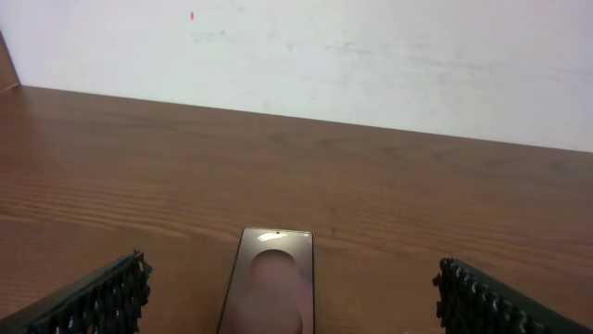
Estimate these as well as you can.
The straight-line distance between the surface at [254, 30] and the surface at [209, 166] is twenty-six centimetres.
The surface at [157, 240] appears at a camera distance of thirty-one centimetres.
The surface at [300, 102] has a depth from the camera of fifty-nine centimetres.
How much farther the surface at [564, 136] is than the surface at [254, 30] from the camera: ten centimetres.
